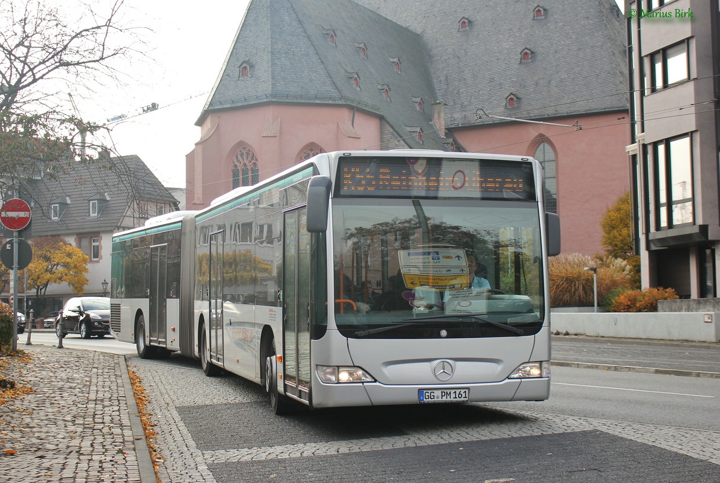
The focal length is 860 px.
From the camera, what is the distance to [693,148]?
91.4 ft

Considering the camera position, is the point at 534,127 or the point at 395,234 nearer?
the point at 395,234

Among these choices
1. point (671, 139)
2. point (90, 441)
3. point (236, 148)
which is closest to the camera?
point (90, 441)

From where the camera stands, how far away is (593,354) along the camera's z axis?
20547 millimetres

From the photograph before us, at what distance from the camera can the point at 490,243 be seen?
28.1 ft

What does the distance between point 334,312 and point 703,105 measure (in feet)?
75.1

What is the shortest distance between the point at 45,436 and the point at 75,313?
25.5 m

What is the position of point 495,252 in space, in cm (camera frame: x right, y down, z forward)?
(134, 11, 856)

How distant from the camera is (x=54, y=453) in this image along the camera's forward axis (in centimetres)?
721

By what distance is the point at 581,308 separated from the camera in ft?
103

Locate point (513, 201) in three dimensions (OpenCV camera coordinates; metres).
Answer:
(1.57, -0.41, 8.84)

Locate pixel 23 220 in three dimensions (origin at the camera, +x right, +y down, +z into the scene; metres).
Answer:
(-5.78, -0.36, 14.85)

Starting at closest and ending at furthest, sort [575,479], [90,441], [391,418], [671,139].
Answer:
[575,479], [90,441], [391,418], [671,139]

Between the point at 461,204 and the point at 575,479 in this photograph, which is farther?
the point at 461,204

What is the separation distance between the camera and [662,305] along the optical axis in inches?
1034

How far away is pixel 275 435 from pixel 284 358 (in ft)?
3.47

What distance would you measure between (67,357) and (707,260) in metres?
20.5

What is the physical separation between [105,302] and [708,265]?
21937 millimetres

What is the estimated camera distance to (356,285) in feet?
27.0

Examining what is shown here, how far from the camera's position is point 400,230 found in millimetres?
8383

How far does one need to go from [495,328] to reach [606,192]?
46.1 meters

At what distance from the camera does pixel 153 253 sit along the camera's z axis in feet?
62.0

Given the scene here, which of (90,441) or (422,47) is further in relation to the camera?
(422,47)
